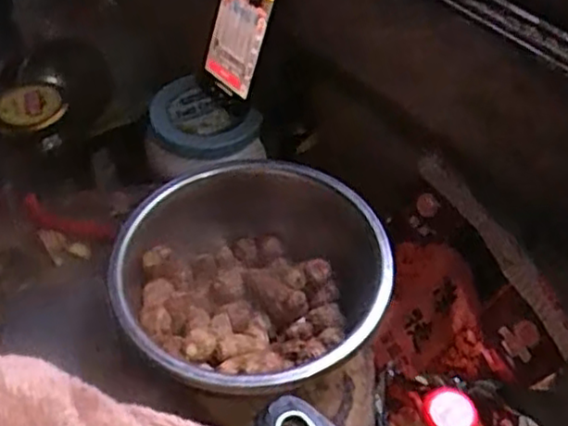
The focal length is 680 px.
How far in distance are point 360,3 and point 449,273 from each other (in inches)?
9.65

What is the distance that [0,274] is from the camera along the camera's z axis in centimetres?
63.1

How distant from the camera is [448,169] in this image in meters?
0.56

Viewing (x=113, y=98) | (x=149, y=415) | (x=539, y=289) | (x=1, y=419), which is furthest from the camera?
(x=113, y=98)

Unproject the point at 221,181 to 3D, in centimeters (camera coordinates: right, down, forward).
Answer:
(-5.3, -2.6, 58.1)

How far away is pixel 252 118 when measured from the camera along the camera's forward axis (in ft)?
2.28

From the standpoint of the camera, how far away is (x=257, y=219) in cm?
62.2

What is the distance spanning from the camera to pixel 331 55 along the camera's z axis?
0.62m

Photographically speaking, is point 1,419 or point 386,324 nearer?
point 1,419

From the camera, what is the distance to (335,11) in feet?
1.99

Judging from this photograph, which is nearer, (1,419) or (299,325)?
(1,419)

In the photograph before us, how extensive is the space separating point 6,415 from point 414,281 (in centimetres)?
40.2

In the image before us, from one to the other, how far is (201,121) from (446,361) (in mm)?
338

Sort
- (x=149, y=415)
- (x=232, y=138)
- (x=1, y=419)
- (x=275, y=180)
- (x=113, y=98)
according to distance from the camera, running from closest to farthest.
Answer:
(x=1, y=419)
(x=149, y=415)
(x=275, y=180)
(x=232, y=138)
(x=113, y=98)

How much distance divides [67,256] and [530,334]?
0.41 metres

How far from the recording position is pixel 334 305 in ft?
1.87

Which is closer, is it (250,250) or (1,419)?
(1,419)

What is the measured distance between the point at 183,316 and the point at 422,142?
0.807ft

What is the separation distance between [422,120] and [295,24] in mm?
165

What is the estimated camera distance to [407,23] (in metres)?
0.55

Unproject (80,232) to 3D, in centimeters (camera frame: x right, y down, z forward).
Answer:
(-19.6, 1.9, 65.9)

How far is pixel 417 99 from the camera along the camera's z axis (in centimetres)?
57.1

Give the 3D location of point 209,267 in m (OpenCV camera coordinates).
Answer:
(-0.065, 0.047, 0.596)
